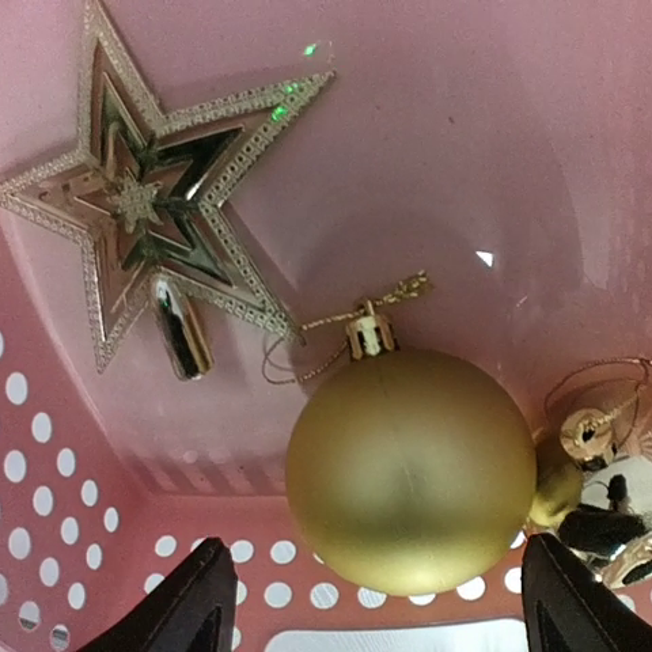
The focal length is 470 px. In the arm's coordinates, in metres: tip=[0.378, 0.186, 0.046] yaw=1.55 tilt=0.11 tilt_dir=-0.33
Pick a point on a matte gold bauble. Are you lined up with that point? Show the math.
Matte gold bauble: pixel (410, 465)
Going straight down, the gripper lands at: (378, 564)
Offset right in the image ≈ 0.006 m
Offset up in the image ≈ 0.025 m
Image right, in the arm's axes = (cos(yaw), sin(yaw)) = (cos(1.55), sin(1.55)) = (0.021, 1.000)
Image up, in the arm's axes = (-sin(yaw), cos(yaw)) = (-1.000, 0.021)
Move = offset right × image right + offset up × image up = 0.006 × (0.021, 1.000) + 0.025 × (-1.000, 0.021) = (-0.025, 0.007) m
Target = tip + move = (0.378, 0.186) + (-0.025, 0.007) = (0.353, 0.193) m
Distance to move = √((-0.025)² + 0.007²) = 0.026 m
Lined up (within 0.02 m)? 0.026 ≥ 0.02, so no
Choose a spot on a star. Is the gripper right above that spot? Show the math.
Star: pixel (144, 184)
Going straight down, the gripper lands at: (378, 564)
Offset right in the image ≈ -0.052 m
Offset up in the image ≈ 0.073 m
Image right, in the arm's axes = (cos(yaw), sin(yaw)) = (cos(1.55), sin(1.55)) = (0.021, 1.000)
Image up, in the arm's axes = (-sin(yaw), cos(yaw)) = (-1.000, 0.021)
Move = offset right × image right + offset up × image up = -0.052 × (0.021, 1.000) + 0.073 × (-1.000, 0.021) = (-0.074, -0.050) m
Target = tip + move = (0.378, 0.186) + (-0.074, -0.050) = (0.304, 0.136) m
Distance to move = √((-0.074)² + (-0.050)²) = 0.089 m
Lined up (within 0.02 m)? 0.089 ≥ 0.02, so no
